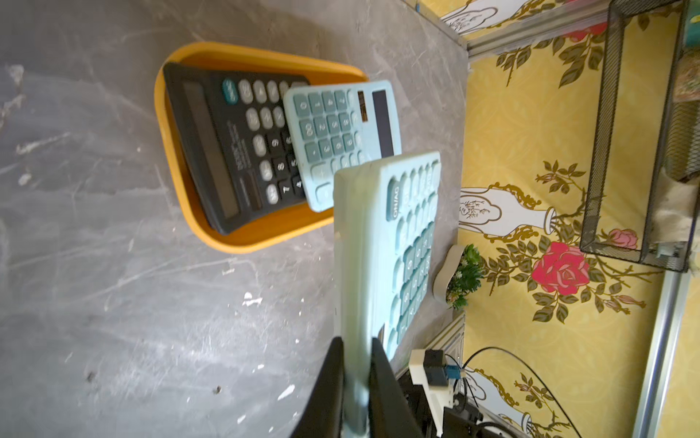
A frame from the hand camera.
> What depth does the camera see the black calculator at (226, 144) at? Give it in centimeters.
It's 20.3 centimeters away.
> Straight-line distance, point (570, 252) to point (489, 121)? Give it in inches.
14.9 inches
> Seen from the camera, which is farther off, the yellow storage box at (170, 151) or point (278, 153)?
The farther one is point (278, 153).
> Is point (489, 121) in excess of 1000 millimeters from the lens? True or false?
False.
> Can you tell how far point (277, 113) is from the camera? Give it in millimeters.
Approximately 235 millimeters.
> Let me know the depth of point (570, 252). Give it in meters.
Around 0.601 meters.
